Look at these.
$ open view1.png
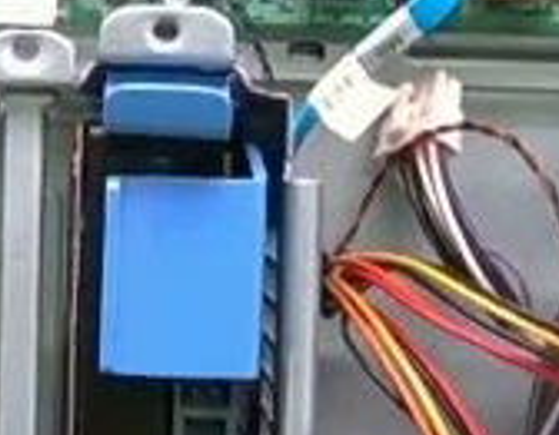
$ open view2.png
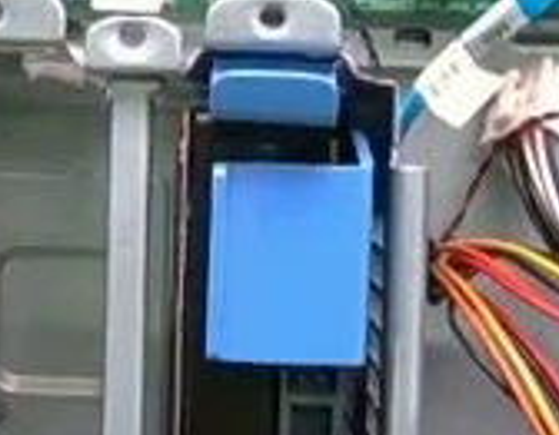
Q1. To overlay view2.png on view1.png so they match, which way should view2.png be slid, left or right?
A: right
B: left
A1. B

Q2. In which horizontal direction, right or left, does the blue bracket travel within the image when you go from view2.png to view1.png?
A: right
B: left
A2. B

